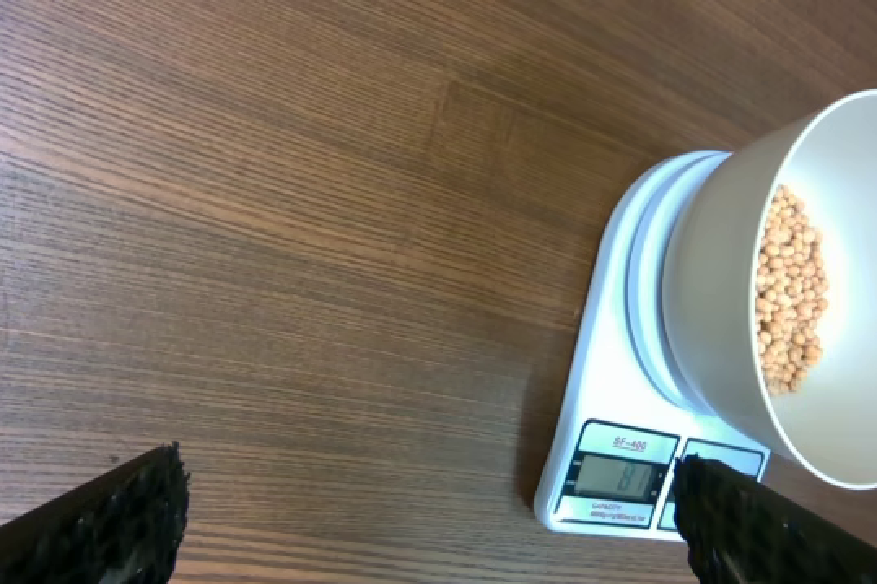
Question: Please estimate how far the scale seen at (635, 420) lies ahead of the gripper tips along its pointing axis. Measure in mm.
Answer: 143

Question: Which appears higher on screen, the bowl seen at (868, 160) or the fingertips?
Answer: The bowl seen at (868, 160)

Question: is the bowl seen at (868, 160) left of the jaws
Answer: No

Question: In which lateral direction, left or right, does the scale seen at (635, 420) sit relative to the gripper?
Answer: right

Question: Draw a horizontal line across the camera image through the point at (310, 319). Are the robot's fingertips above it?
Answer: No

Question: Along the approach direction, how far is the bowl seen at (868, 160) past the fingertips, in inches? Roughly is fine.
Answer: 7

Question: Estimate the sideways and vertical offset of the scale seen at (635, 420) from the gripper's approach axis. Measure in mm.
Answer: right by 98 / down by 104

